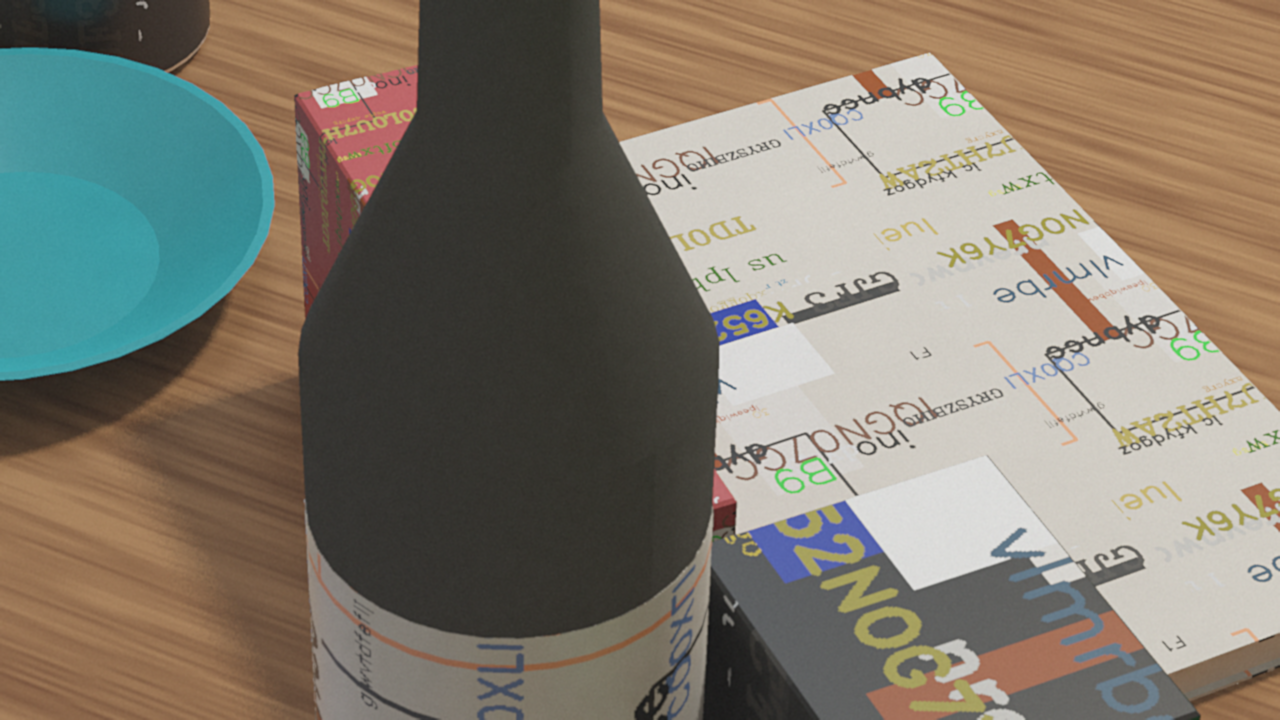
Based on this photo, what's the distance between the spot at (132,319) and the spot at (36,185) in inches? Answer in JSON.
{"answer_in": 2.7}

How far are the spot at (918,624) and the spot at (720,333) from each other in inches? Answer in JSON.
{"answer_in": 9.6}

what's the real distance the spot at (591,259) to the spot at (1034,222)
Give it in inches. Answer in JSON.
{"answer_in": 14.5}

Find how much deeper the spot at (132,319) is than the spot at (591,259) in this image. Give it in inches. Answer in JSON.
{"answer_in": 12.6}

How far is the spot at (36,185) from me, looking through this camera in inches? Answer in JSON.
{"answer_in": 38.0}

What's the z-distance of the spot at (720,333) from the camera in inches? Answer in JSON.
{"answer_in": 35.8}

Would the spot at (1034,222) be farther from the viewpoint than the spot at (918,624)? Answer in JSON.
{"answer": true}

